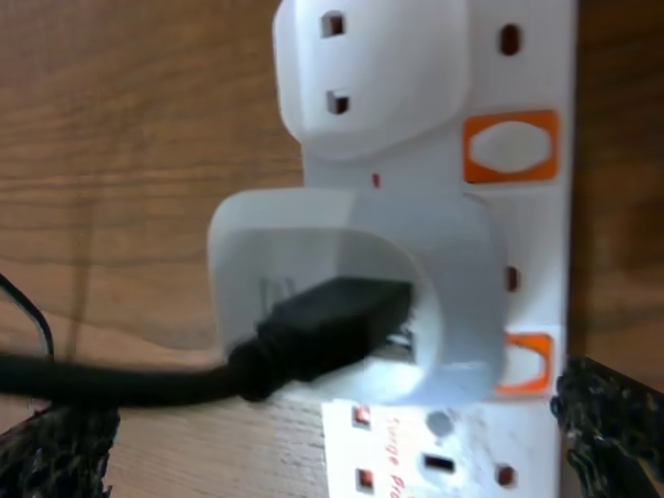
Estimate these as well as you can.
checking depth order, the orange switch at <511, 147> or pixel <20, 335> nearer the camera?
the orange switch at <511, 147>
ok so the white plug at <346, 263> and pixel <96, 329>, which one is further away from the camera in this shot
pixel <96, 329>
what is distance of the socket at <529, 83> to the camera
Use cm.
10.0 cm
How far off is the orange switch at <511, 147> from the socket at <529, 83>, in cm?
1.4 cm
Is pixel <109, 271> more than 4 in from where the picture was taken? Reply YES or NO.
YES
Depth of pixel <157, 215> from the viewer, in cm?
18.0 cm
